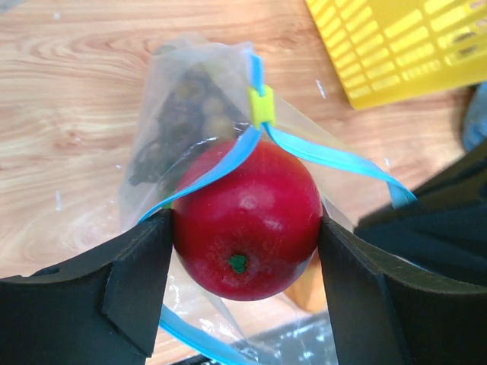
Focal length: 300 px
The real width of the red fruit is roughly 73 mm.
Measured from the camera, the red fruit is 125 mm away.
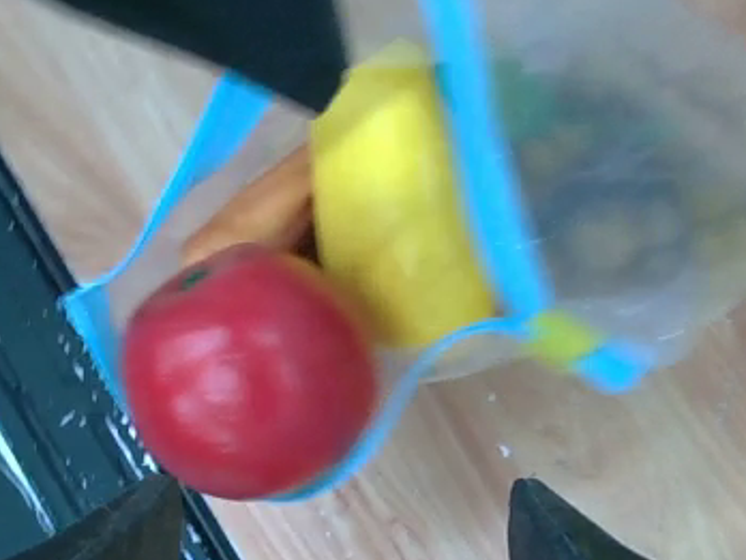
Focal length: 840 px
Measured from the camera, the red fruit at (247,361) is 239 mm away.
